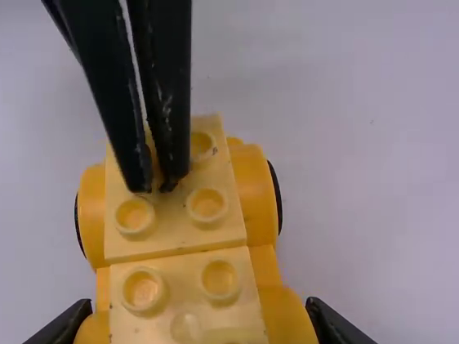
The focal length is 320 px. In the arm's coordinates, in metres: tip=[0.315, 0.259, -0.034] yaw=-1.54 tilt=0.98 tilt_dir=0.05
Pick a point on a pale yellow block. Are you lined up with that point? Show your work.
Pale yellow block: pixel (189, 331)
Where the gripper would land, going straight down: (201, 317)
Error right in the image ~ -0.001 m
Error up in the image ~ -0.008 m
Image right, in the arm's axes = (cos(yaw), sin(yaw)) = (cos(-1.54), sin(-1.54)) = (0.031, -1.000)
Image up, in the arm's axes = (-sin(yaw), cos(yaw)) = (1.000, 0.031)
Move = error right * image right + error up * image up = -0.001 * (0.031, -1.000) + (-0.008) * (1.000, 0.031) = (-0.008, 0.001) m
Goal = tip + move = (0.315, 0.259) + (-0.008, 0.001) = (0.307, 0.260) m
Distance to move = sqrt((-0.008)**2 + 0.001**2) = 0.008 m
Lined up (within 0.02 m)? 0.008 < 0.02, so yes
